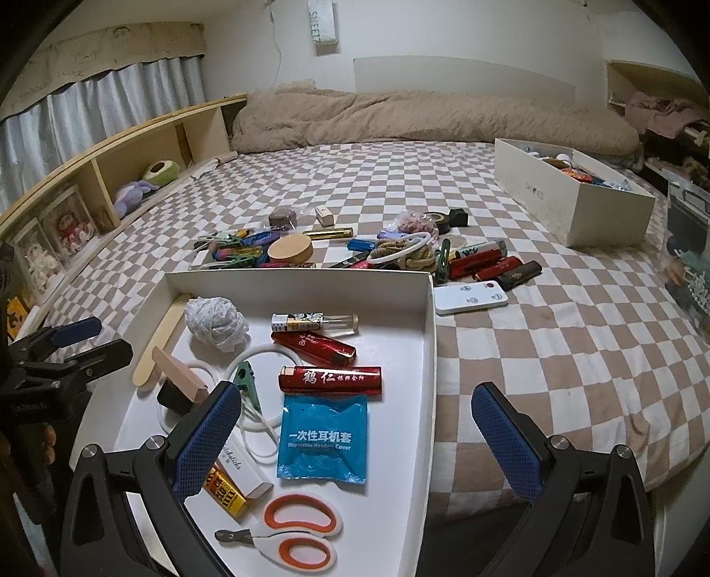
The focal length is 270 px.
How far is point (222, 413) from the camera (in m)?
0.088
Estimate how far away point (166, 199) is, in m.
0.715
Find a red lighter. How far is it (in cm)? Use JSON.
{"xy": [294, 379], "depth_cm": 20.4}
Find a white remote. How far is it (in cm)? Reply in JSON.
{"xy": [452, 299], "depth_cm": 27.7}
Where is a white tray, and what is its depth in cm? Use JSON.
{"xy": [383, 513], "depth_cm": 14.6}
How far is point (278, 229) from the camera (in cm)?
45.1
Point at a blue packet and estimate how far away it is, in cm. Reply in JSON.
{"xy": [324, 433], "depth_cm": 17.4}
